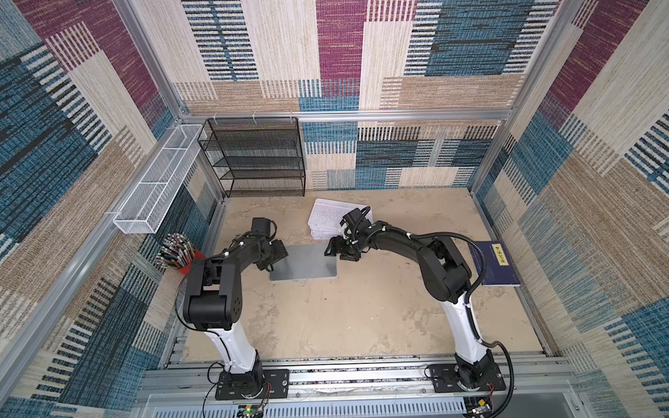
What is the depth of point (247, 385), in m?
0.688
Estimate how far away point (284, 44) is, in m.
0.784
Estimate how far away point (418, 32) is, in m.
0.770
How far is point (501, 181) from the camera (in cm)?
107.4
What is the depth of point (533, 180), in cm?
89.4
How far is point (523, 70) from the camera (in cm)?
86.6
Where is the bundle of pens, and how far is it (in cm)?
(177, 250), 83.4 cm
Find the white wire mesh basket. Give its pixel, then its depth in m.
(147, 203), 0.734 m
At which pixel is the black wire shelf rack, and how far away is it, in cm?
(249, 156), 112.0 cm
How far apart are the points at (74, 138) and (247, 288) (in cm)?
62.0
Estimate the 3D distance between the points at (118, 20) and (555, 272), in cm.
143.5
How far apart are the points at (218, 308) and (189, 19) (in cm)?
77.8
